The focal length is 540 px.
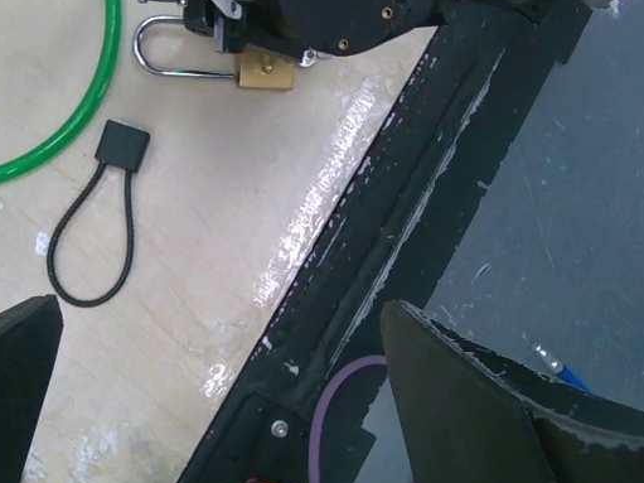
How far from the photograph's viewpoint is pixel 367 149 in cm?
46.9

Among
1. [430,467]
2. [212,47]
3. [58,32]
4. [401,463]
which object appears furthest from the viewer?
[401,463]

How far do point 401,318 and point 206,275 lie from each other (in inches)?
12.07

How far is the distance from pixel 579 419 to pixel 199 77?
393 mm

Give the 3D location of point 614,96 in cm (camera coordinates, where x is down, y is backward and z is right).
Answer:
(-14.0, -55.5, 27.8)

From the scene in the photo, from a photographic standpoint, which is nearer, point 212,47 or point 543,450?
point 543,450

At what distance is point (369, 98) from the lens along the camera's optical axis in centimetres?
47.0

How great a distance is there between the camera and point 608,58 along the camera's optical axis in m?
0.552

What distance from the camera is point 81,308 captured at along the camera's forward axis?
0.385m

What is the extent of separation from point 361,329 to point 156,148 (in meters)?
0.222

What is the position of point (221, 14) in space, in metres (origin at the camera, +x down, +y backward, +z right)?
(-0.124, -0.285, -0.055)

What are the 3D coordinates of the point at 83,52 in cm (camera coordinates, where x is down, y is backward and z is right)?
(-14.3, -38.4, -18.0)

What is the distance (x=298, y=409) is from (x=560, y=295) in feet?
0.873

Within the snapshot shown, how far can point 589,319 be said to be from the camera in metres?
0.542

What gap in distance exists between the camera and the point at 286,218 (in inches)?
17.46

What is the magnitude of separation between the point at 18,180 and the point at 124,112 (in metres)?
0.093

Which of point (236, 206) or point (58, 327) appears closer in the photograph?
point (58, 327)

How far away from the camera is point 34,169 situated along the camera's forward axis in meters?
0.372

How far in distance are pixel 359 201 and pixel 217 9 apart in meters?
0.219

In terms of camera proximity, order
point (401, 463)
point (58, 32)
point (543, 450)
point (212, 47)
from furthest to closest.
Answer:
point (401, 463) → point (212, 47) → point (58, 32) → point (543, 450)

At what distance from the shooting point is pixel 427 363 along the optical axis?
11.5 centimetres

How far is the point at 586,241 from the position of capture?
54.2 centimetres
